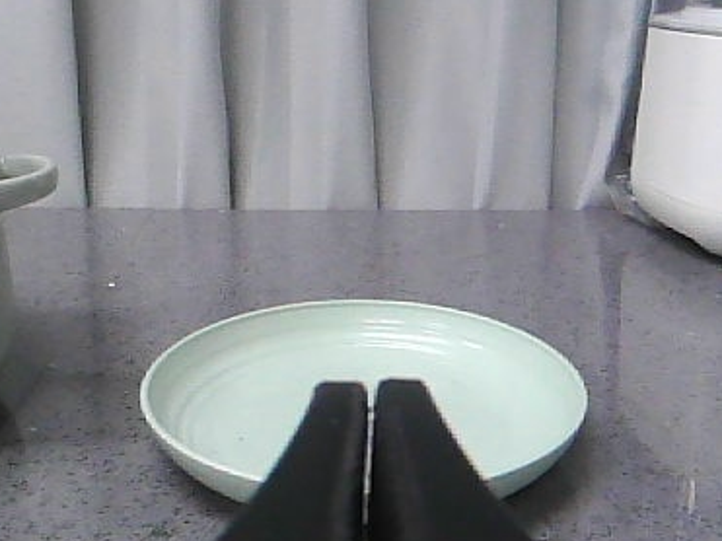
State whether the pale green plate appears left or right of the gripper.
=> left
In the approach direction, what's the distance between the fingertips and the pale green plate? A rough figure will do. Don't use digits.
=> two hundred ninety-three millimetres
